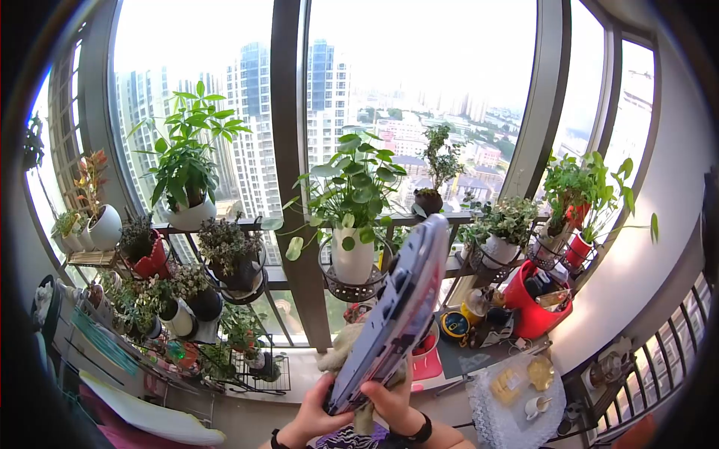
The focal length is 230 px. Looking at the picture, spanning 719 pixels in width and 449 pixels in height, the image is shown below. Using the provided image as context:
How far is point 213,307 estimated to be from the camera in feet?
2.160

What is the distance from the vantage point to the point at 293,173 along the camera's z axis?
1.926 ft

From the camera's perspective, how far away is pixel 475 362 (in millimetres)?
1629

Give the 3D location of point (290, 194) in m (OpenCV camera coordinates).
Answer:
(-0.216, -0.088, 0.613)

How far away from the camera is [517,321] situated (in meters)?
0.930

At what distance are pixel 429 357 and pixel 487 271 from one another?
20.10 inches

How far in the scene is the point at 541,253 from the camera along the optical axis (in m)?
0.801

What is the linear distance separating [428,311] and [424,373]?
1.034m

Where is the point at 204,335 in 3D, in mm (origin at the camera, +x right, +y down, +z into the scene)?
(-581, 390, 599)

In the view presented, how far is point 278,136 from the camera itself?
1.702 ft

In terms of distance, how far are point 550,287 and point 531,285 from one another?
0.113m

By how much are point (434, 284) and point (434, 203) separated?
0.572 m

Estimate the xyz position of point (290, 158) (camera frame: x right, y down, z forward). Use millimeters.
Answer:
(-201, -175, 559)

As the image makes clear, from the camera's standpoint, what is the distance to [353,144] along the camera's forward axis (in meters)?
0.406

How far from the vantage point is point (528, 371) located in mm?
768

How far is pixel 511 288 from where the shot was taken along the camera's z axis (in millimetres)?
1049
